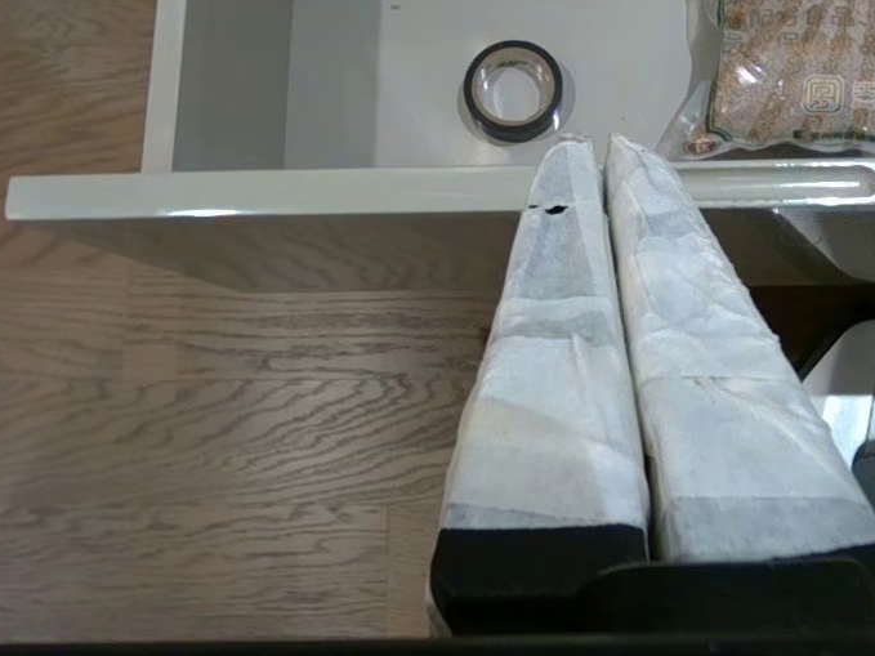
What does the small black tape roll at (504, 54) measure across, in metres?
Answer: approximately 0.063 m
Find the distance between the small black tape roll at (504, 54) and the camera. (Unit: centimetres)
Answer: approximately 54.8 cm
